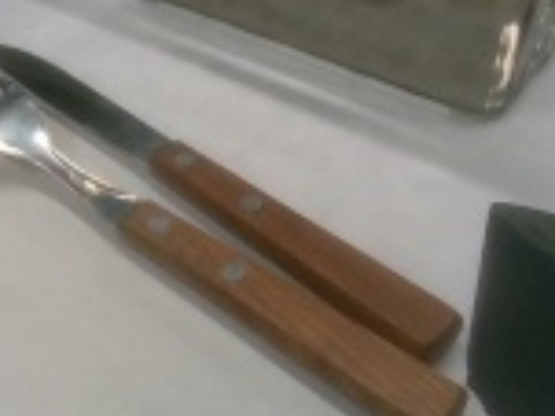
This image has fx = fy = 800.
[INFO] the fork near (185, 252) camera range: 0.21m
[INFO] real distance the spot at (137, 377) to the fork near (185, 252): 0.03m
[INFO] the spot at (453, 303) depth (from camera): 0.21m
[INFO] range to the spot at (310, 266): 0.21m
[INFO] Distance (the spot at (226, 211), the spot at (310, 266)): 0.03m
